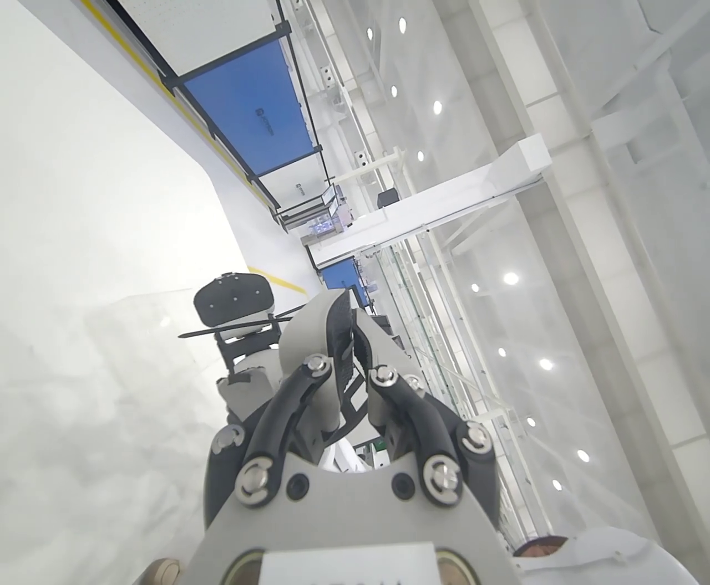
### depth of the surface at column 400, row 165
~440.9 cm

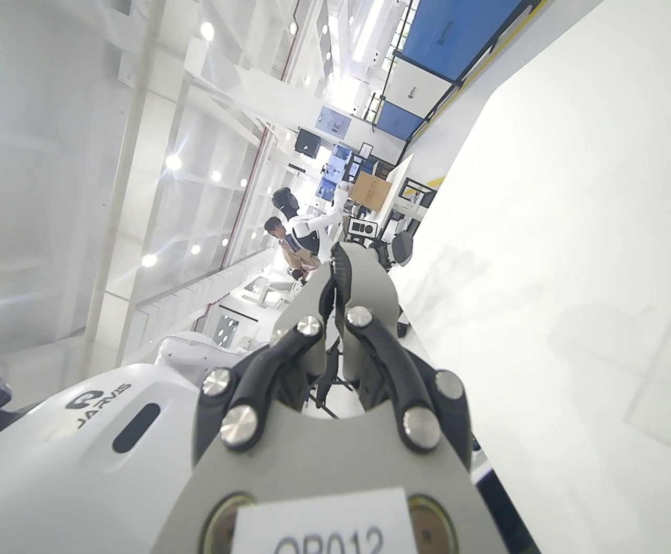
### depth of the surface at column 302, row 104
~356.7 cm

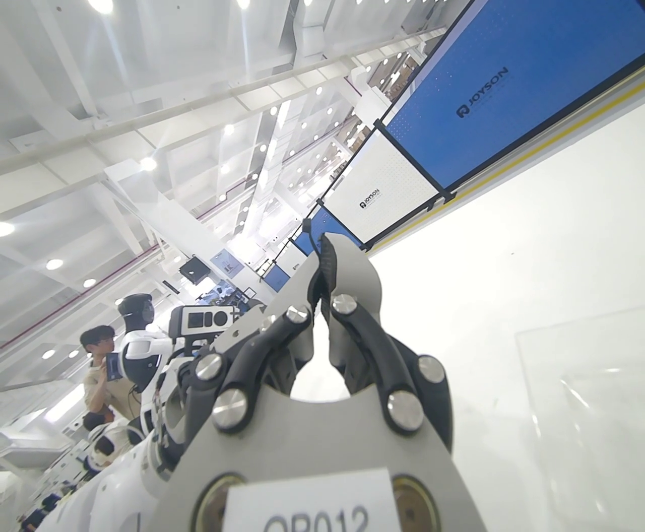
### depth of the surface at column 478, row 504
~14.2 cm

